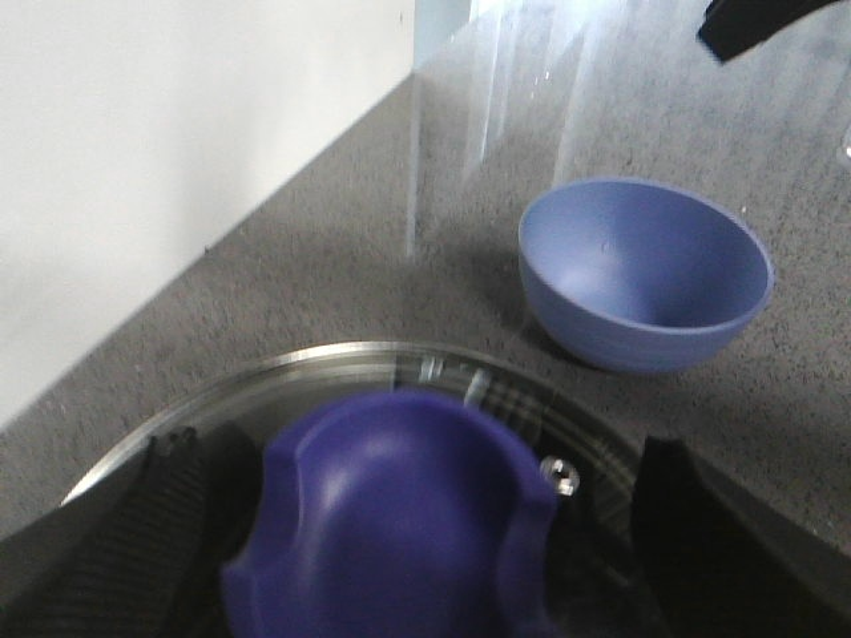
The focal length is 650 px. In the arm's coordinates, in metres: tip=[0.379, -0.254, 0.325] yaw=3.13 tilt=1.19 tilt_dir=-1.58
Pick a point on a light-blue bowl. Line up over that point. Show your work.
Light-blue bowl: at (642, 275)
Going straight down, the gripper lands at: (421, 538)
Offset right in the image ≈ 0.155 m
Offset up in the image ≈ 0.283 m
Image right, in the arm's axes = (cos(yaw), sin(yaw)) = (cos(3.13), sin(3.13)) = (-1.000, 0.012)
Image up, in the arm's axes = (-sin(yaw), cos(yaw)) = (-0.012, -1.000)
Move = offset right · image right + offset up · image up = 0.155 · (-1.000, 0.012) + 0.283 · (-0.012, -1.000) = (-0.158, -0.281) m
Target = tip + move = (0.379, -0.254) + (-0.158, -0.281) = (0.221, -0.535) m
Length of the move = √((-0.158)² + (-0.281)²) = 0.322 m
Lined up before the move (within 0.02 m)? 0.322 ≥ 0.02, so no
